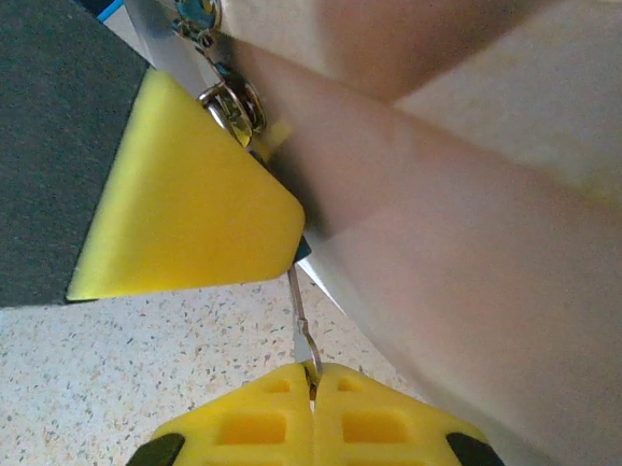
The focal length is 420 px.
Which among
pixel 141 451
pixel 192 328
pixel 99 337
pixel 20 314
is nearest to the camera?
pixel 141 451

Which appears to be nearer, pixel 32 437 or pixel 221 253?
pixel 221 253

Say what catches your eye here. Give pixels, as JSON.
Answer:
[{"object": "key", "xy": [298, 313]}]

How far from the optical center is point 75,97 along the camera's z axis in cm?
5.6

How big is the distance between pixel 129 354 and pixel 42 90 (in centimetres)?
18.8

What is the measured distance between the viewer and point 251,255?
0.075 metres

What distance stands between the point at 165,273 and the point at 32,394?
8.87 inches

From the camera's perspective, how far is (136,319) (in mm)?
226

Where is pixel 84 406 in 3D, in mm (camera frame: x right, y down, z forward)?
(-113, 87, 208)

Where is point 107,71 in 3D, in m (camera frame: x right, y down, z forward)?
(-0.028, -0.022, 0.057)

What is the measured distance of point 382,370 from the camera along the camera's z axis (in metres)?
0.158

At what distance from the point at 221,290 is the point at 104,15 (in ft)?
1.757

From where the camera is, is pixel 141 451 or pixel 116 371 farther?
pixel 116 371

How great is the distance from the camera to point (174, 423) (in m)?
0.068

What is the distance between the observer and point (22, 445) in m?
0.211

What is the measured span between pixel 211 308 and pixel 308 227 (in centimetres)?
12.1

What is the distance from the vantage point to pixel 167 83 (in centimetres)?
5.9

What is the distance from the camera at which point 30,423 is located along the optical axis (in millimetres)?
217
